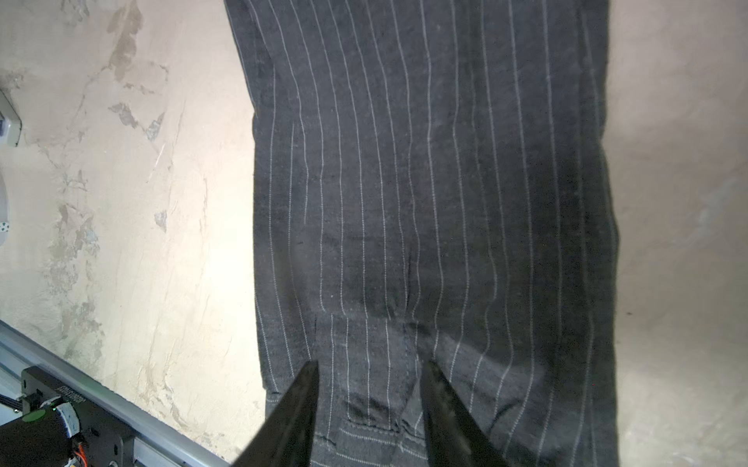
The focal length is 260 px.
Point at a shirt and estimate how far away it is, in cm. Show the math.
Position in the image: (425, 182)
Edge pixels: (253, 233), (617, 233)
Apparent size = 617 - 253 = 364 px
Actual size ≈ 20.3 cm
Depth = focal length × actual size / apparent size = 260 × 20.3 / 364 = 14.5 cm
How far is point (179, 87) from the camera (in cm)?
20.4
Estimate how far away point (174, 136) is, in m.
0.210
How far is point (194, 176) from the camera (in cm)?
20.5
